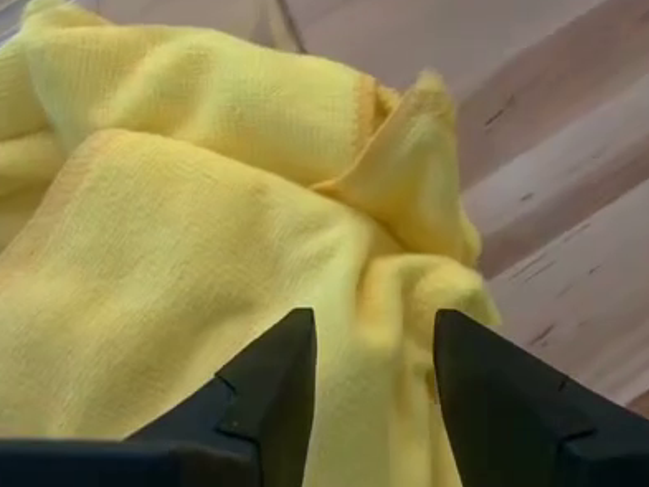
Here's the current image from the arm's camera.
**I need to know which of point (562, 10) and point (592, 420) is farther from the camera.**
Point (562, 10).

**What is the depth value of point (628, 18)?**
About 26.7 centimeters.

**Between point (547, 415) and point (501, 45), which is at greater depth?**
Point (501, 45).

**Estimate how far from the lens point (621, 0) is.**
About 26.7 centimeters.

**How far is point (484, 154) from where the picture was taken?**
About 26.4 centimeters.

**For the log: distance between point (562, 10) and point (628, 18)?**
About 3.5 centimeters.

